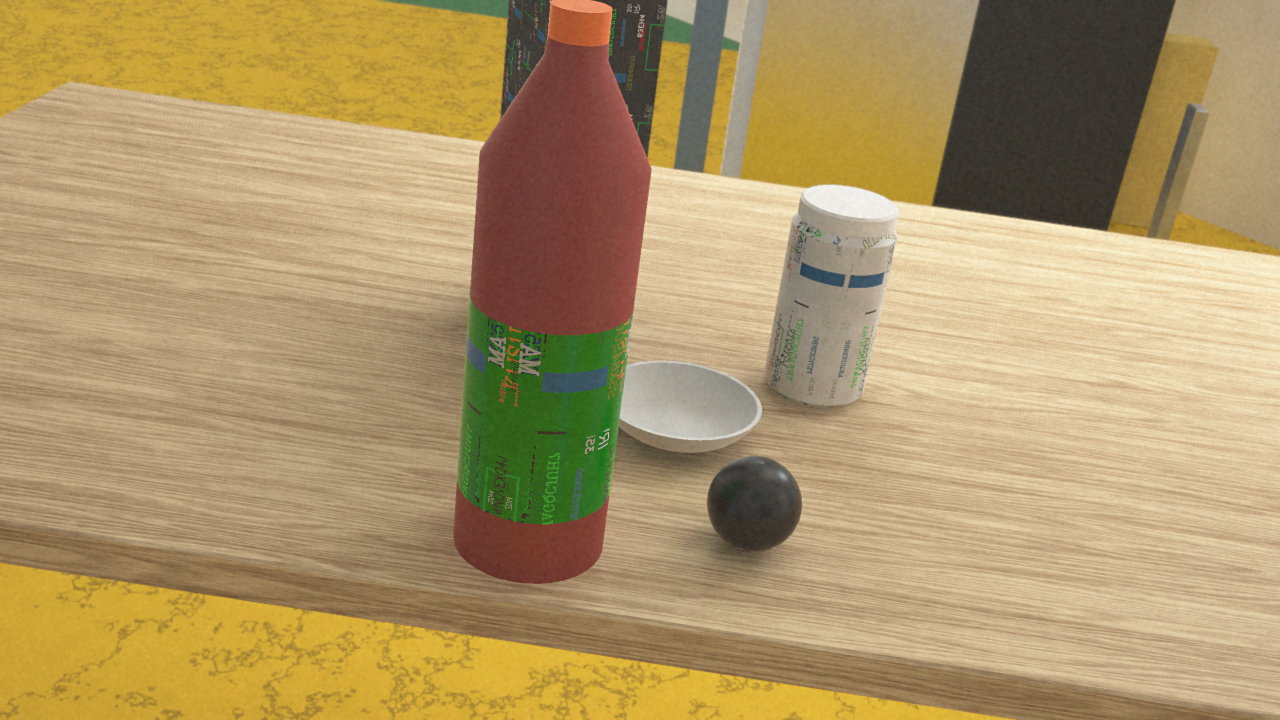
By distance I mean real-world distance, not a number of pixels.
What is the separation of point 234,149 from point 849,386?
0.69m

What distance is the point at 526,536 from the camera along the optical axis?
72.5cm

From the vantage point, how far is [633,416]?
0.92 m

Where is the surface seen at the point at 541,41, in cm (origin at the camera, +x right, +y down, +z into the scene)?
(-6.7, -21.8, 90.6)

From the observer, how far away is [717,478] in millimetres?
781

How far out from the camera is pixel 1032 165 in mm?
3747

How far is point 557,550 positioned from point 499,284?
0.16 metres

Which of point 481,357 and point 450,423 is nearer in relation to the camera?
point 481,357

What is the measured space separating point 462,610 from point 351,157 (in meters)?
0.72

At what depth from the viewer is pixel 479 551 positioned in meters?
0.74

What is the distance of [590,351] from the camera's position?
68.1cm

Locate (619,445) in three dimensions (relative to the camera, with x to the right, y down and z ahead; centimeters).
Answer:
(-1.4, 5.7, 88.7)

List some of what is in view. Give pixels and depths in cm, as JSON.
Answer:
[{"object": "bottle", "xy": [550, 311], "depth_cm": 66.4}, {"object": "bowl", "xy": [686, 406], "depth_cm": 93.8}]

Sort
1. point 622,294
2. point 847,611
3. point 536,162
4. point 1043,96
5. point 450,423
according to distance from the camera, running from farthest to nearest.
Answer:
point 1043,96 > point 450,423 > point 847,611 > point 622,294 > point 536,162

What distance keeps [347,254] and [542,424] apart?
482mm

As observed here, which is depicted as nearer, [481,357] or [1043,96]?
[481,357]

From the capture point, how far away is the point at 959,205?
12.523 feet

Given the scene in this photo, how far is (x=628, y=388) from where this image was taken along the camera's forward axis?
931 mm
